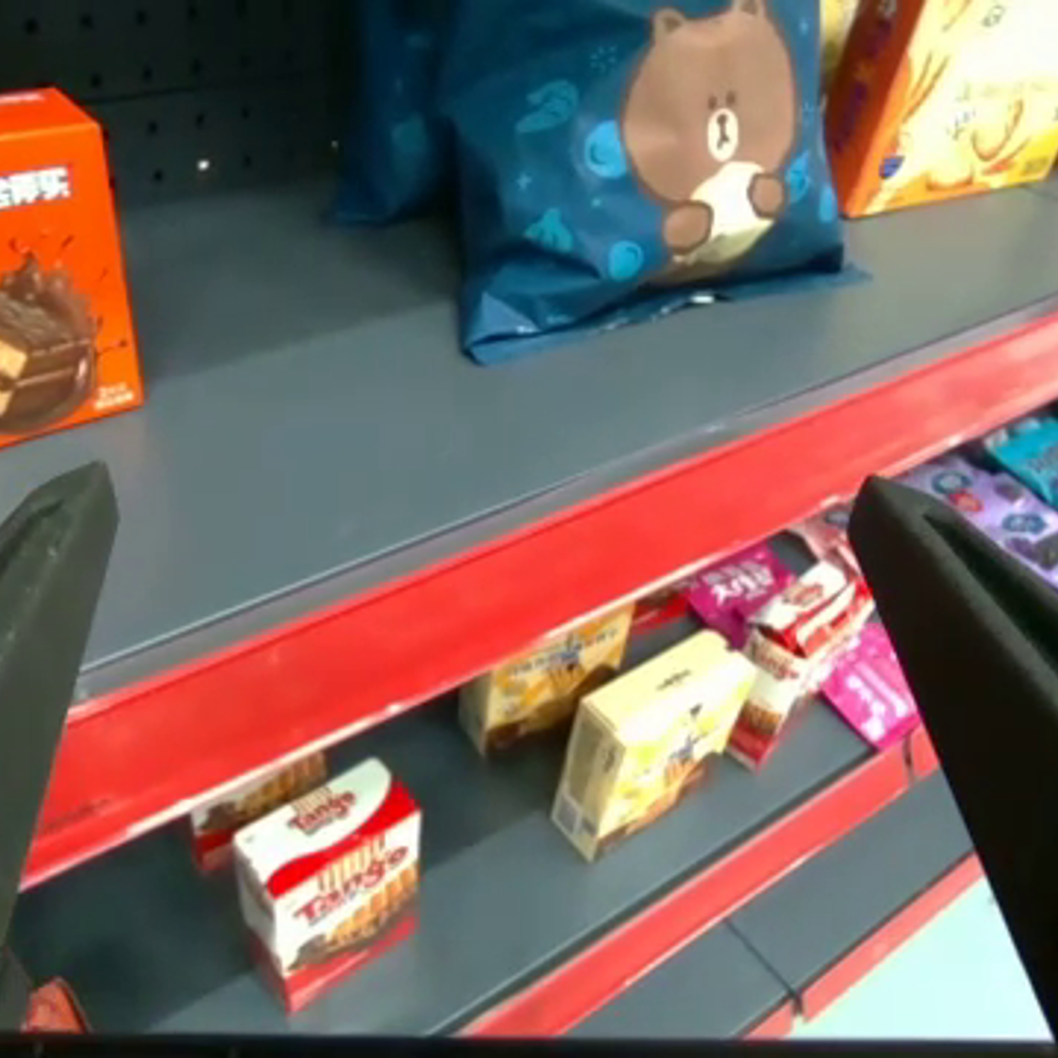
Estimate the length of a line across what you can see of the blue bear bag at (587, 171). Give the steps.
Real span ≈ 15.2 cm
Opposite edges: (460, 183), (820, 150)
Span in pixels = √((820 - 460)² + (183 - 150)²) = 362 px
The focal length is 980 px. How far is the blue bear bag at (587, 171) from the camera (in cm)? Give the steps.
Distance = focal length × real span / span in pixels = 980 × 15.2 / 362 = 41.1 cm
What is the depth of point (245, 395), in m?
0.370
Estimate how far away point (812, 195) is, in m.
0.416
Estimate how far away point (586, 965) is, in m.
0.643
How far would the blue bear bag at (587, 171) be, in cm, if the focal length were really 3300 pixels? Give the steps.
Distance = focal length × real span / span in pixels = 3300 × 15.2 / 362 = 138.6 cm
